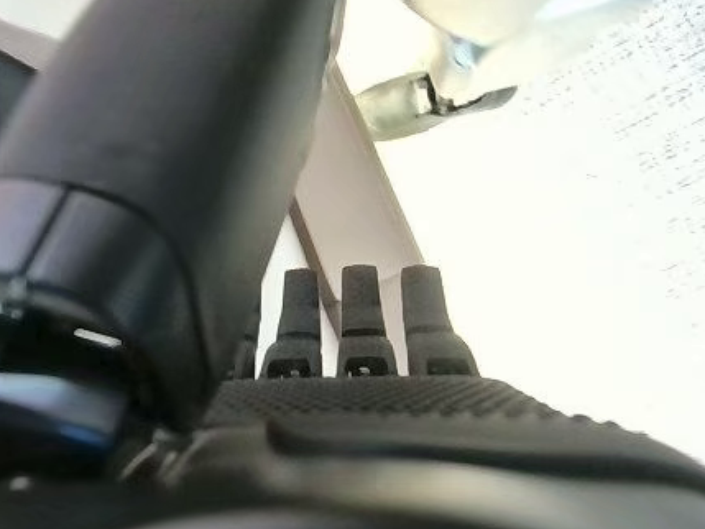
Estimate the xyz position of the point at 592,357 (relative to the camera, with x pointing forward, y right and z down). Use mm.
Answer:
(632, 278, 109)

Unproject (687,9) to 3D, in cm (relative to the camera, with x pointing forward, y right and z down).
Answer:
(54.3, 33.2, -25.7)

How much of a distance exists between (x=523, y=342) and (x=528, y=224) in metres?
0.144

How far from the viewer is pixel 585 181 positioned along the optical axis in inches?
23.13

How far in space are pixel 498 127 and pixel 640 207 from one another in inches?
6.85

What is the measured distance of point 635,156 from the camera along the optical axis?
0.578 metres

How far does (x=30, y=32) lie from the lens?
0.301 m

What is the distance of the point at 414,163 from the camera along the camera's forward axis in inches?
23.52

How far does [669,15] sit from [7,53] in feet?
1.983

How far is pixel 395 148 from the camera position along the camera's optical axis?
23.43 inches

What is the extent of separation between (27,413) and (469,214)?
0.586m

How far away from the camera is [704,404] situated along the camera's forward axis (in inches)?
25.01

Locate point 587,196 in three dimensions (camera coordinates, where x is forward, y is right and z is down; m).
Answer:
(0.591, 0.256, -0.076)

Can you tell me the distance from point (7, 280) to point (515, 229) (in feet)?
1.977

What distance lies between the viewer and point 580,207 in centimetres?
59.4

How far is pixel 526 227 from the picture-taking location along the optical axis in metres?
0.604

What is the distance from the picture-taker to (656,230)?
59.3cm
